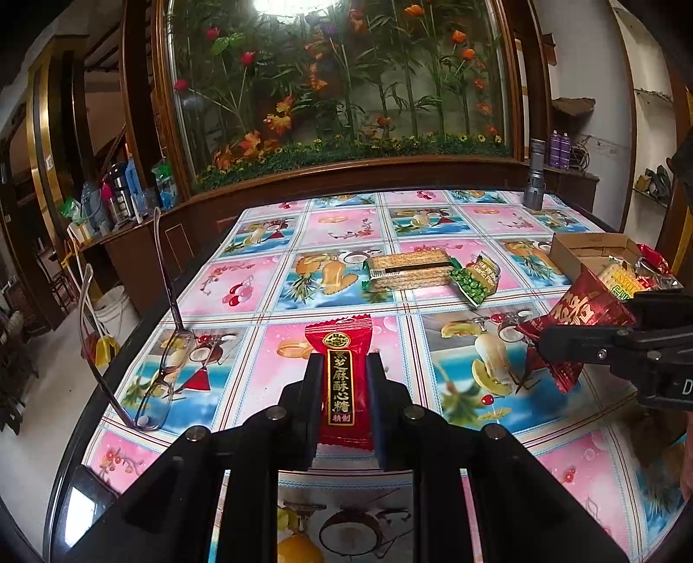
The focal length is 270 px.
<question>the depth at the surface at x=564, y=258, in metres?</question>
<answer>~0.246 metres</answer>
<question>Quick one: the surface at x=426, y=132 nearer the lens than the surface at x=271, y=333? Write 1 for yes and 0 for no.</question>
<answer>0</answer>
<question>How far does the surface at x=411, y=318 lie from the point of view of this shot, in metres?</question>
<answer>~0.234 metres</answer>
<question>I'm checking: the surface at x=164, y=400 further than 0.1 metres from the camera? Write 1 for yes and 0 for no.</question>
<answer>1</answer>
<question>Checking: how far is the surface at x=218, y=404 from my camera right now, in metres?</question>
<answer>~0.181 metres</answer>
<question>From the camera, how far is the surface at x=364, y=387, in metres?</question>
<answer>~0.108 metres</answer>
